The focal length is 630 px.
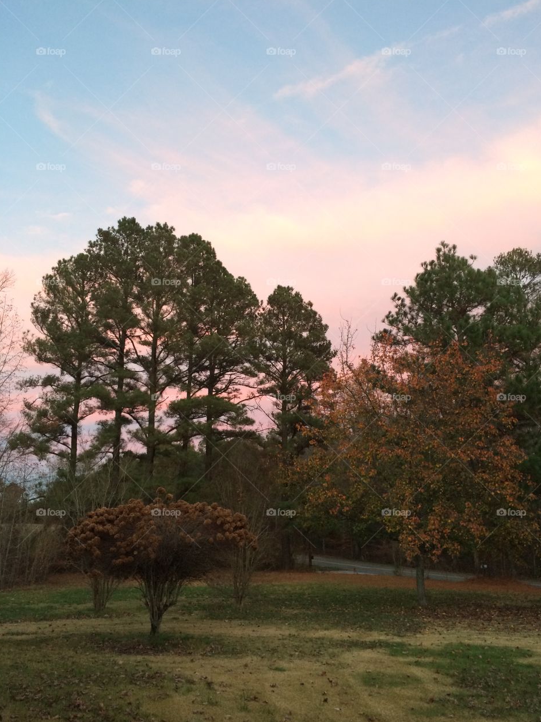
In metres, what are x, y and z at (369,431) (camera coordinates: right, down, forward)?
(3.06, 2.17, 19.28)

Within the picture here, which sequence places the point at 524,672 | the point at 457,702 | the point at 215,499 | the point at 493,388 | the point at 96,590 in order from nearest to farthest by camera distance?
1. the point at 457,702
2. the point at 524,672
3. the point at 96,590
4. the point at 493,388
5. the point at 215,499

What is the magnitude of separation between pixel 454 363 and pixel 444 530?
17.5 feet

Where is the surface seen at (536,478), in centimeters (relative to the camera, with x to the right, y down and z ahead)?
(954, 421, 2240)

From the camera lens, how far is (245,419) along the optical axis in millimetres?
32080

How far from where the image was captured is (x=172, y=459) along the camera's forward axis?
31694 mm

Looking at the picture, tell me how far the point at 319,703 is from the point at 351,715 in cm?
50

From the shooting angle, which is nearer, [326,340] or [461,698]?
[461,698]

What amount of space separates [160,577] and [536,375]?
52.6ft

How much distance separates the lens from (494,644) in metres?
12.4

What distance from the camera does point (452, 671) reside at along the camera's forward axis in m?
9.99

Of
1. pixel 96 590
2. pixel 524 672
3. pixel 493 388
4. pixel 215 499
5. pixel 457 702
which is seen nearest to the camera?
pixel 457 702

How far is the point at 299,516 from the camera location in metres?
30.2

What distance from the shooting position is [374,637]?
13.1 meters

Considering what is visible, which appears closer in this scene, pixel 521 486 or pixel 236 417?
pixel 521 486

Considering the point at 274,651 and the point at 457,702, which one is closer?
the point at 457,702

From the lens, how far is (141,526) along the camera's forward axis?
11.2 m

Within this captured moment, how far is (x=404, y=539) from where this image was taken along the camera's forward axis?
17561mm

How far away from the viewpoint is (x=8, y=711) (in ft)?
23.6

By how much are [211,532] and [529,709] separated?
582cm

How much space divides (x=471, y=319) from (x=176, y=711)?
21.0 metres

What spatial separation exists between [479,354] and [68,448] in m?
22.0

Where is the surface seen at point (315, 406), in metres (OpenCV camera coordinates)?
(1.54, 1.57, 21.54)
